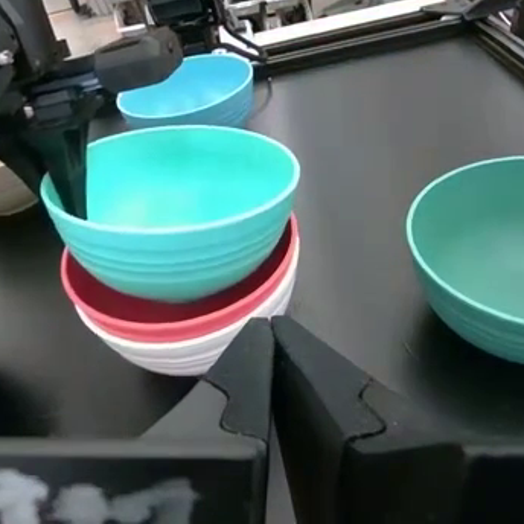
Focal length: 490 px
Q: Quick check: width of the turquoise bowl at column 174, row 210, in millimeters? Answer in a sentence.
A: The turquoise bowl at column 174, row 210 is roughly 128 millimeters across.
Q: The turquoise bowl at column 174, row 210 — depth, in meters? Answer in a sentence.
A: Seen from the camera, the turquoise bowl at column 174, row 210 lies at a depth of 0.365 meters.
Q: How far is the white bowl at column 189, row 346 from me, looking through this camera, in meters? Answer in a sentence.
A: The depth of the white bowl at column 189, row 346 is 0.262 meters.
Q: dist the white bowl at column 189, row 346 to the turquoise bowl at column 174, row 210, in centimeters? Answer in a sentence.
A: distance from the white bowl at column 189, row 346 to the turquoise bowl at column 174, row 210 is roughly 13.2 centimeters
